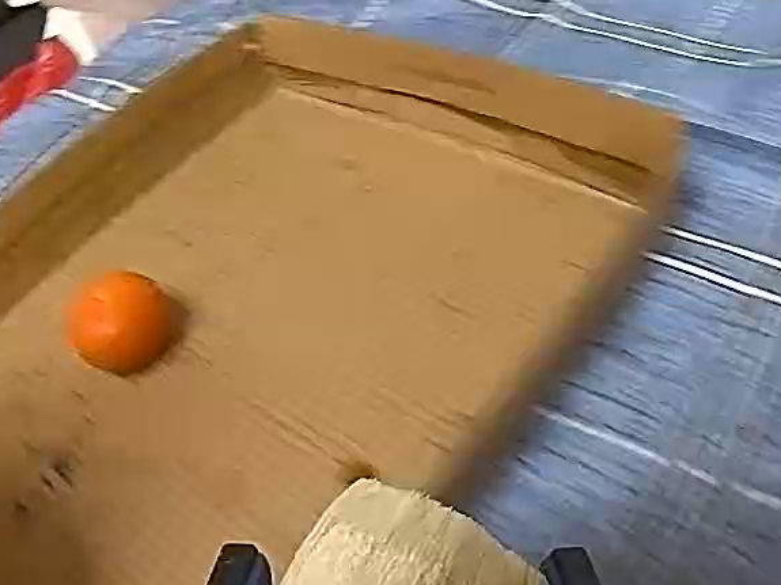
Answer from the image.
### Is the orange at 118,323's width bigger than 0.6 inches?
yes

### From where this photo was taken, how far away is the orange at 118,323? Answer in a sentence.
The range from the camera to the orange at 118,323 is 9.8 inches.

